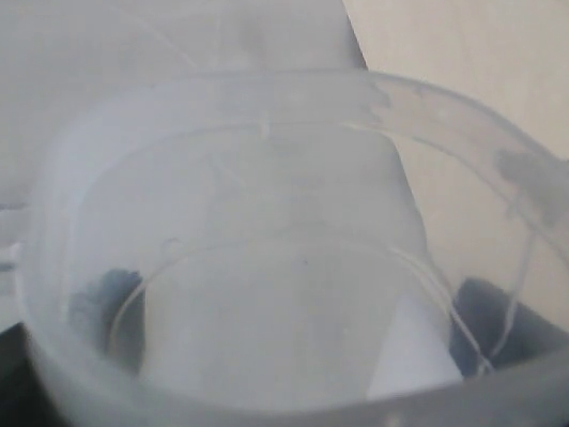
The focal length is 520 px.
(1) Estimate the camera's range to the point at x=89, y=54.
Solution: about 54.5 cm
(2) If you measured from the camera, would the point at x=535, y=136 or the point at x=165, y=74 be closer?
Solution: the point at x=535, y=136
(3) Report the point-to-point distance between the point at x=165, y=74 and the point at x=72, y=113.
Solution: about 9.6 cm
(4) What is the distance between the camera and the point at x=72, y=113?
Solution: about 51.0 cm
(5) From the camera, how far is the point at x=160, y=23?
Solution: about 56.7 cm
